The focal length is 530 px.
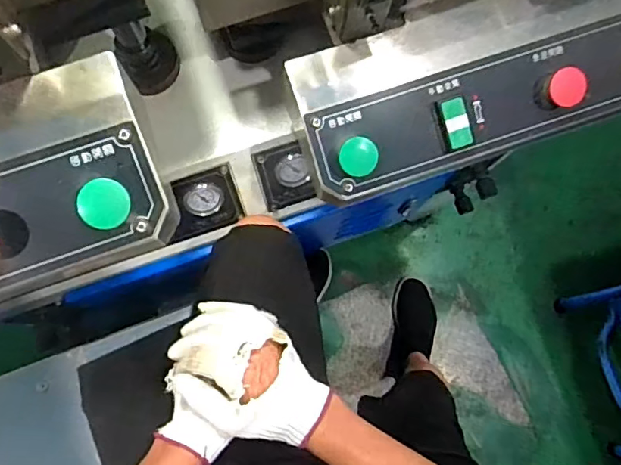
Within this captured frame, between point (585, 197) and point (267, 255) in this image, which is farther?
point (585, 197)

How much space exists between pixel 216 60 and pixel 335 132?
9.96 inches

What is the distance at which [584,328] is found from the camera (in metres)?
1.352

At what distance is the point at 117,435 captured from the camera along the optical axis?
0.690 metres

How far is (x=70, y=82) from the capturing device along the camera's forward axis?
0.417 metres

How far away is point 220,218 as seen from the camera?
73.7 cm

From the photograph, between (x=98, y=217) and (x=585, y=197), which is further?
(x=585, y=197)

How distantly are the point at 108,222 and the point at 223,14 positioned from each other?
0.252 m

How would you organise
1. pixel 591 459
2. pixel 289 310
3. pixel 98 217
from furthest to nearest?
pixel 591 459 → pixel 289 310 → pixel 98 217

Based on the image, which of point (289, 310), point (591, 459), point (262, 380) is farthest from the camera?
point (591, 459)

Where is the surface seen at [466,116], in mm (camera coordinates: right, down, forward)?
(160, -121, 552)

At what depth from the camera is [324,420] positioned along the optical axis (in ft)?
1.644

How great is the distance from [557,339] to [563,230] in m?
0.290

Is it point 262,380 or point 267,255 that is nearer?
point 262,380

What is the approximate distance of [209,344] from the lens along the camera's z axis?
1.607 feet

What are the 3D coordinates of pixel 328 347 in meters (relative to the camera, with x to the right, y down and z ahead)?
(0.042, 0.287, 1.336)

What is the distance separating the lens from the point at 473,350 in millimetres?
1383

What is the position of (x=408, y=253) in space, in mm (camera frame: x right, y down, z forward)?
(252, 54, 1390)

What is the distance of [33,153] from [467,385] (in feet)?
4.011

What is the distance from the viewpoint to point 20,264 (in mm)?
425

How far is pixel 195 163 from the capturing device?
669mm

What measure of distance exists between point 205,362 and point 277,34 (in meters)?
0.405

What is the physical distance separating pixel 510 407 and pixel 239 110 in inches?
42.23
